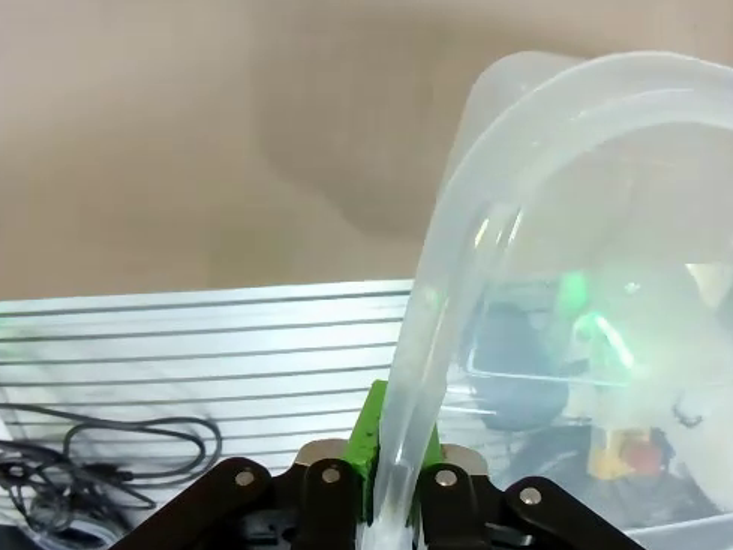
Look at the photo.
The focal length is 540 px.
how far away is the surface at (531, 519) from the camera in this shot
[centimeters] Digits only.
9.3
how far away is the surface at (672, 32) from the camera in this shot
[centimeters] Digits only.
30.2
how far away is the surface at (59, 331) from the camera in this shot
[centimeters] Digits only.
40.6
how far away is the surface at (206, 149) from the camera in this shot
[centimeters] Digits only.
25.5
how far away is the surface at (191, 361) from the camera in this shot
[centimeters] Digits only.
46.4
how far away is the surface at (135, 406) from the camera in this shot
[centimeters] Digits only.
47.6
